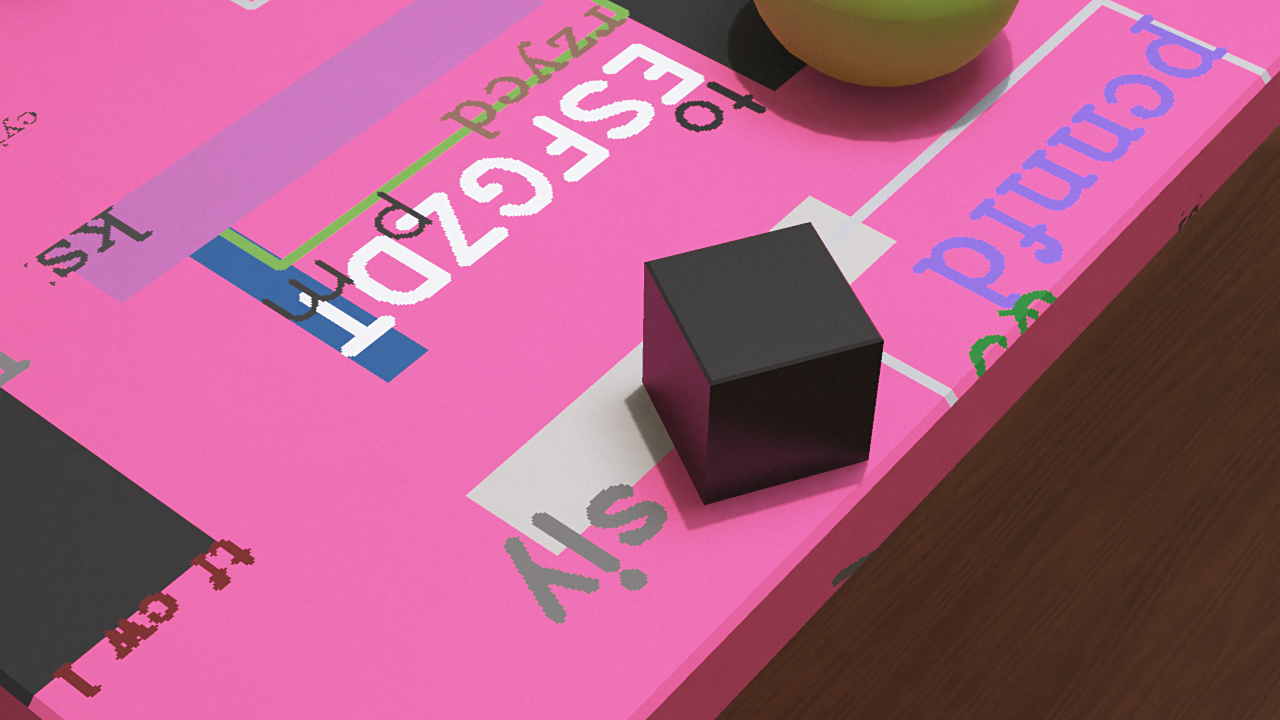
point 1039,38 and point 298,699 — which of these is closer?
point 298,699

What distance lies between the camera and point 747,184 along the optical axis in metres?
0.53

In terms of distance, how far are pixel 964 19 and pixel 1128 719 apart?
2.381 ft

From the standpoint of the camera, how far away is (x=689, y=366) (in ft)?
1.46

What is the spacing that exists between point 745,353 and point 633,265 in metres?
0.08

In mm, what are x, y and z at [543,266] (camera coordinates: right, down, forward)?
(-23, -22, 511)

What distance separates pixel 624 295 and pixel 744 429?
0.07 metres

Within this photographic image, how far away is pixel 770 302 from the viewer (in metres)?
0.45

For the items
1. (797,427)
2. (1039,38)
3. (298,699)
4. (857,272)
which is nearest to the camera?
(298,699)

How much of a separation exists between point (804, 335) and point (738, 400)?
1.9 centimetres

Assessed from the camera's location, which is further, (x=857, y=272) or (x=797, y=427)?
(x=857, y=272)

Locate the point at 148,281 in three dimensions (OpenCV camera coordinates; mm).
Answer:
(-114, -18, 506)

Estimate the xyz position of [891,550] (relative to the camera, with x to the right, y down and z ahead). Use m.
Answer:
(0.144, 0.109, 1.249)

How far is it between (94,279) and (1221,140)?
0.28 meters

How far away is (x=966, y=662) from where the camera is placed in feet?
3.92

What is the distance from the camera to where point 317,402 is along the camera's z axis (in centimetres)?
48.0

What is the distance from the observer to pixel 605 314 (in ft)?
1.64

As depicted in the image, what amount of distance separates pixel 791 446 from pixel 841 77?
0.12 metres

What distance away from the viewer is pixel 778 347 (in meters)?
0.44

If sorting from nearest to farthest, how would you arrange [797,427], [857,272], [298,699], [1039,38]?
[298,699] → [797,427] → [857,272] → [1039,38]

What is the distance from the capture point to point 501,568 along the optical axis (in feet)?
1.47

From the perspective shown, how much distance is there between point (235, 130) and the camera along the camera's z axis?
545 millimetres
